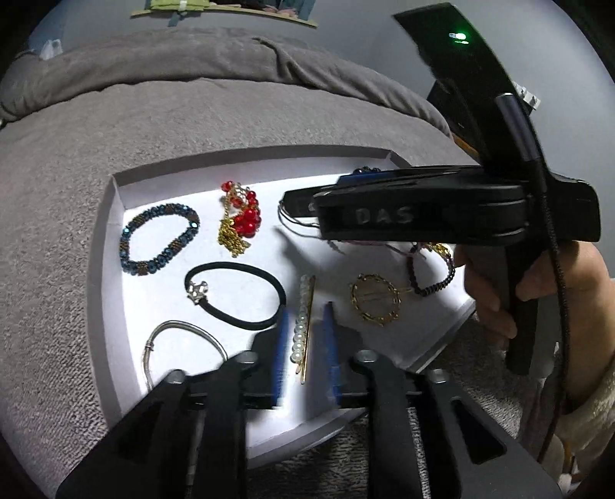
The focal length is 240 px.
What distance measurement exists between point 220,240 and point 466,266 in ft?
0.499

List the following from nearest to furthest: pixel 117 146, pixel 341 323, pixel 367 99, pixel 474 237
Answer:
pixel 474 237
pixel 341 323
pixel 117 146
pixel 367 99

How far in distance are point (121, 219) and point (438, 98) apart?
183.7 centimetres

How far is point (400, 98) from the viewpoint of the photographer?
0.630m

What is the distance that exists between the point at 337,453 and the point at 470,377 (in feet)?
0.367

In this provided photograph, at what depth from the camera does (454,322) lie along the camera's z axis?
0.152 m

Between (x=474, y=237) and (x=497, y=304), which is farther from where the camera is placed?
(x=497, y=304)

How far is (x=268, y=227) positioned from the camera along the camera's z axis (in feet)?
0.562

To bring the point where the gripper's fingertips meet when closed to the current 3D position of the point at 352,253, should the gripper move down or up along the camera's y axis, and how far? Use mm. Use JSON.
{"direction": "up", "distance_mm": 35}

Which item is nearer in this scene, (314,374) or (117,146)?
(314,374)

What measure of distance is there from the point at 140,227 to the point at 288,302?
0.388 feet

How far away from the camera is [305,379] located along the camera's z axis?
4.32 inches

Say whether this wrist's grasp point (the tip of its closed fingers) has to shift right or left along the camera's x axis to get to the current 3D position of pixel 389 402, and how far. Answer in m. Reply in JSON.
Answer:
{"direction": "right", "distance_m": 0.024}

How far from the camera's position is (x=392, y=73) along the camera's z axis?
5.094 ft

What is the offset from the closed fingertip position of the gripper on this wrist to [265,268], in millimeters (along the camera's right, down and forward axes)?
(-26, -25, 19)

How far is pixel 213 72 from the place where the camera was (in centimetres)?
40.6

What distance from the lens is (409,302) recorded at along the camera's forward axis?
0.521 ft

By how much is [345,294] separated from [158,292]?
0.116 m

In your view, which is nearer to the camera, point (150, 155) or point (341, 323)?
point (341, 323)

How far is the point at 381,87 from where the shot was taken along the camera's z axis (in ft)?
1.945

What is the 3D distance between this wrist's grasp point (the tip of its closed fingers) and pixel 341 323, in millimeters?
23

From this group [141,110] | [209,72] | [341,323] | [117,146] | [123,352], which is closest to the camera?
[123,352]

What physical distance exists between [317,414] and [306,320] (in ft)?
0.176

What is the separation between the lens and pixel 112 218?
11.9 centimetres

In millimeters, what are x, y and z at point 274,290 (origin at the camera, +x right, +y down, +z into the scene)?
(-20, 22, 140)

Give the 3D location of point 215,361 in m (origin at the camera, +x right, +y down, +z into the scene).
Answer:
(-0.046, 0.054, 0.104)

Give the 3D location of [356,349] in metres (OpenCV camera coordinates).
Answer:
(0.019, 0.038, 0.087)
